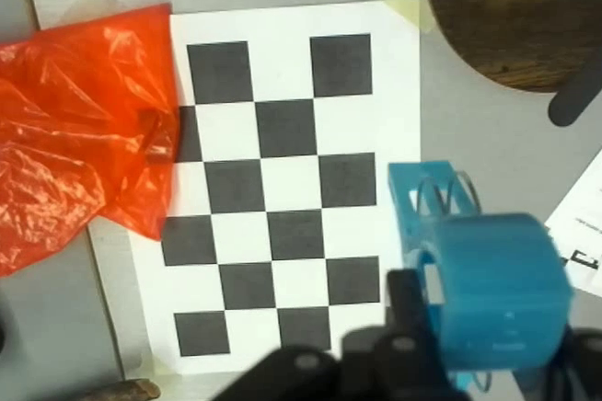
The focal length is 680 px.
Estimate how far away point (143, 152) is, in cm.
45.4
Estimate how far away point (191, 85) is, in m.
0.45
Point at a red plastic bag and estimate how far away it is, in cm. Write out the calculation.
Position in the image: (25, 128)
Endpoints: (7, 44), (43, 257)
Size in pixels = √((43 - 7)² + (257 - 44)²) = 216 px
Actual size ≈ 14.6 cm
Depth = focal length × actual size / size in pixels = 680 × 14.6 / 216 = 46.0 cm
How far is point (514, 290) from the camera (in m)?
0.13
